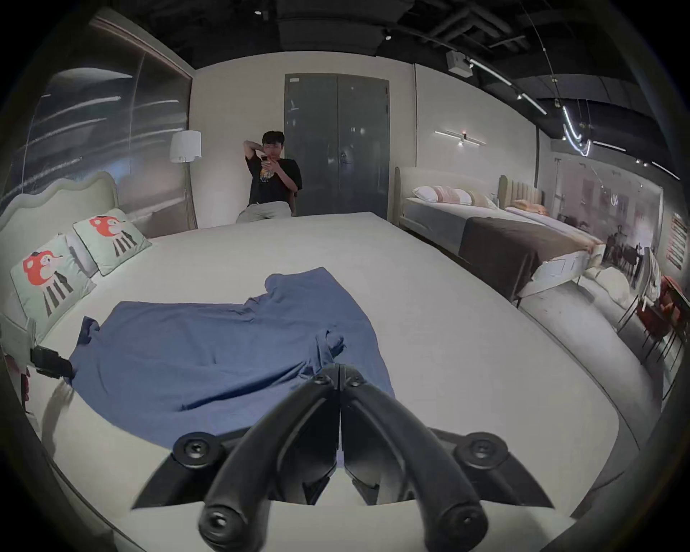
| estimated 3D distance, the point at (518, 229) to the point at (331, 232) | 1.51 m |
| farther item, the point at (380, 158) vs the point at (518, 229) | the point at (380, 158) |
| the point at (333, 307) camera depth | 0.37 m |
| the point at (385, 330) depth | 0.33 m |
